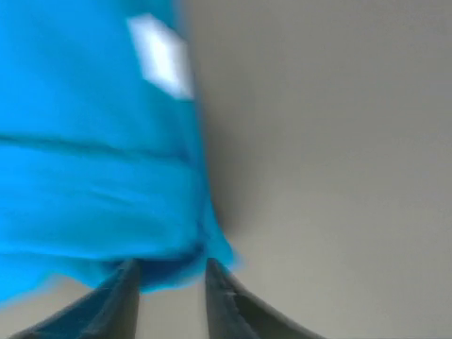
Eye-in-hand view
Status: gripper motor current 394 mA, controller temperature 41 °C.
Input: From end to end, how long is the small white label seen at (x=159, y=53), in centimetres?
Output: 3.6 centimeters
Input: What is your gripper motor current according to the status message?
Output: 394 mA
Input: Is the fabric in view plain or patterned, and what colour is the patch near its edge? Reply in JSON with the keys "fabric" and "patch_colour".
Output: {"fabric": "plain", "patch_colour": "white"}
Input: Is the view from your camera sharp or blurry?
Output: Blurry.
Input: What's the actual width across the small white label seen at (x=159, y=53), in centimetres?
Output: 2.2 centimeters
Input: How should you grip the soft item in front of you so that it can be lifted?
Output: Pinch a fold firmly between your fingers.
